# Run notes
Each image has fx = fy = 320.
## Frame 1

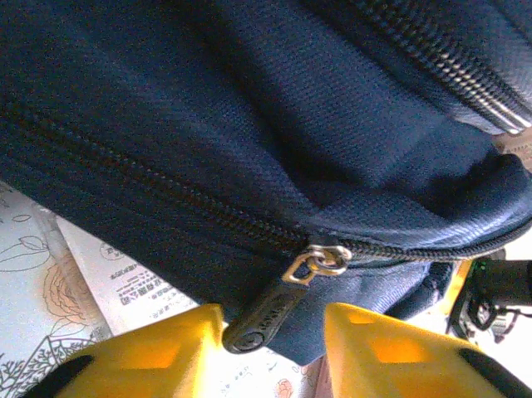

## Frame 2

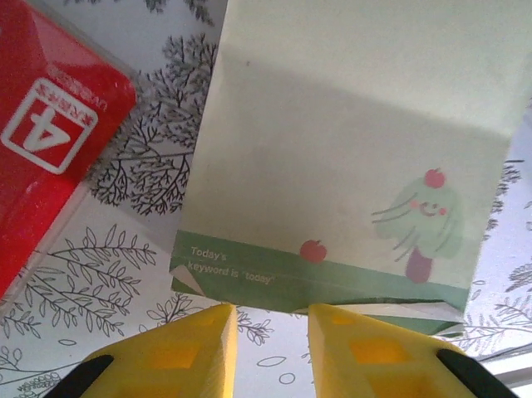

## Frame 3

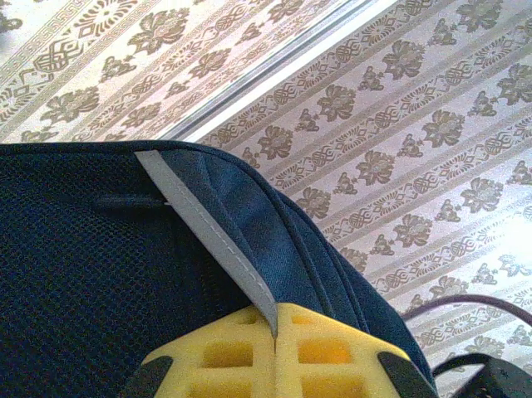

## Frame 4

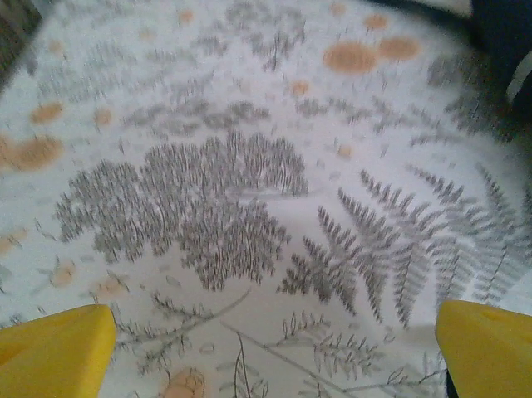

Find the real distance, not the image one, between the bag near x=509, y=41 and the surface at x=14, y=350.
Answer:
roughly 26.5 cm
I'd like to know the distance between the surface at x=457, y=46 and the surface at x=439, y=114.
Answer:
roughly 7.9 cm
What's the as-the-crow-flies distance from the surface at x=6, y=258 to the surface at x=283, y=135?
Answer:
roughly 18.1 cm
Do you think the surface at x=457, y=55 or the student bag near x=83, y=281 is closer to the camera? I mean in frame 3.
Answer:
the student bag near x=83, y=281
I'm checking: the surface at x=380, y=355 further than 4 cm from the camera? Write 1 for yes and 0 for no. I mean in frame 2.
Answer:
1
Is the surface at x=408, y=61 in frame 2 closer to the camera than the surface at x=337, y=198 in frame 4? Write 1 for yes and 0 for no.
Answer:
1
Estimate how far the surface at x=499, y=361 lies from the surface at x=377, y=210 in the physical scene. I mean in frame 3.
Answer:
roughly 41.1 cm
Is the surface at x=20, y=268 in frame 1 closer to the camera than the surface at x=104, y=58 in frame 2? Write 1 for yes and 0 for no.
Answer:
0
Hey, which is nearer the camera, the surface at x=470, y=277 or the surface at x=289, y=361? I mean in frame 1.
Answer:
the surface at x=289, y=361
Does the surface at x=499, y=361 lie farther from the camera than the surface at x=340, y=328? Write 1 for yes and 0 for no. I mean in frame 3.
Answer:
1
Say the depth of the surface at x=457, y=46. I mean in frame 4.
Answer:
roughly 25.6 cm
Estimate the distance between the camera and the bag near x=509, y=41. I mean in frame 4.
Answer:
roughly 19.1 cm
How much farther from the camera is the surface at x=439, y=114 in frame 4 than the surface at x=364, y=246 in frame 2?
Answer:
13.0 cm
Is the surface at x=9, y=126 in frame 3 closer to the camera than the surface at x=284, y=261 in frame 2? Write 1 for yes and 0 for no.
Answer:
0
